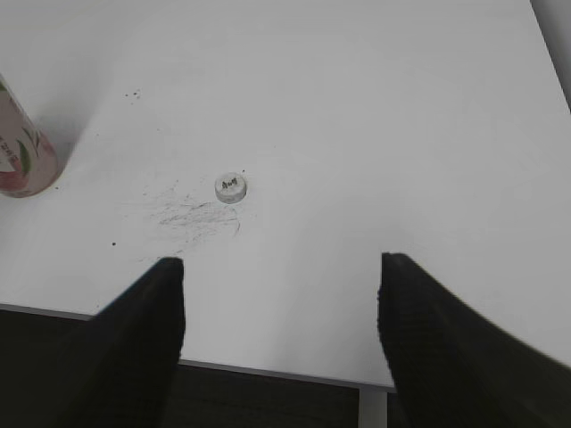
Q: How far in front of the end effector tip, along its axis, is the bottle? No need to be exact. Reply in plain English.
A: Looks like 289 mm.
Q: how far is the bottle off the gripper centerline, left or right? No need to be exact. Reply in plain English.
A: 228 mm to the left, roughly.
